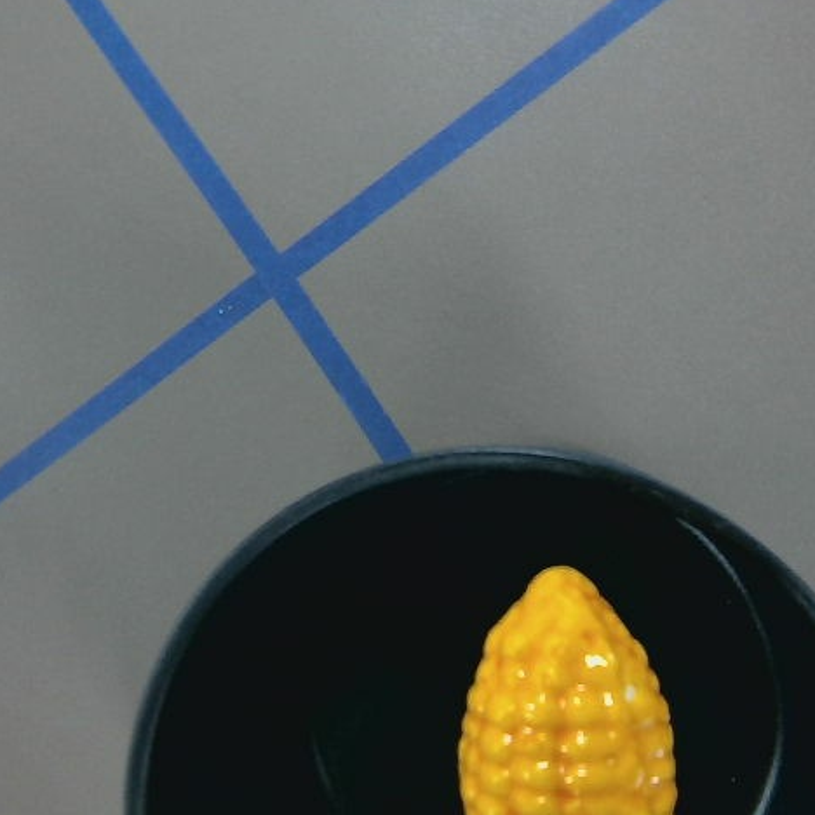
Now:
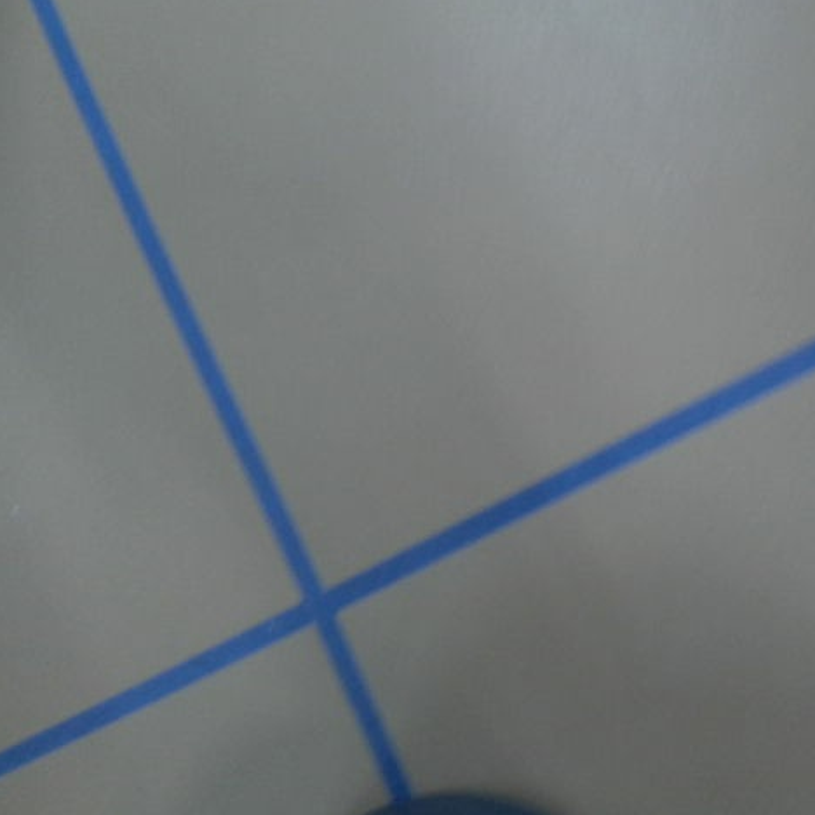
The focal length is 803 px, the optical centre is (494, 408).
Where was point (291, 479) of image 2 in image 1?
[217, 129]
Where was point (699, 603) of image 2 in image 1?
[743, 177]
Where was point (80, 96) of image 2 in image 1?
out of view
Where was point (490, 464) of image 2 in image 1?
[461, 58]
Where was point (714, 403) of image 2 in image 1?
out of view
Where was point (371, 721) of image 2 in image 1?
[359, 406]
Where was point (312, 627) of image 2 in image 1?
[271, 303]
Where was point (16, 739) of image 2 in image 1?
out of view
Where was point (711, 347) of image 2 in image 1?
out of view
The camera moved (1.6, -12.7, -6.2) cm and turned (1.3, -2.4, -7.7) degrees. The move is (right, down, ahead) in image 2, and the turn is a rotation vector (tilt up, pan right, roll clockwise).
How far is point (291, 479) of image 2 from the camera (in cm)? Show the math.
Same point in image 1: (217, 129)
Lens distortion: small
Without the rotation = (217, 129) rotated by (-1.3, 2.4, 7.7) degrees = (294, 121)
Disparity in y = 121 - 479 = -358 px
Pixels from centre = 121 - 408 = -287 px
Depth = (focal length · move down - pixels from centre · move ahead) / disparity = (803 · (-12.7) - (-287) · (-6.2)) / (-358) = (-10198.1 - 1779.4) / (-358) = -11977.5 / (-358) = 33.5 cm
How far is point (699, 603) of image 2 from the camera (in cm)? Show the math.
Same point in image 1: (743, 177)
Lens distortion: small
Without the rotation = (743, 177) rotated by (-1.3, 2.4, 7.7) degrees = (807, 231)
Disparity in y = 231 - 603 = -372 px
Pixels from centre = 231 - 408 = -177 px
Depth = (focal length · move down - pixels from centre · move ahead) / disparity = (803 · (-12.7) - (-177) · (-6.2)) / (-372) = (-10198.1 - 1097.4) / (-372) = -11295.5 / (-372) = 30.4 cm
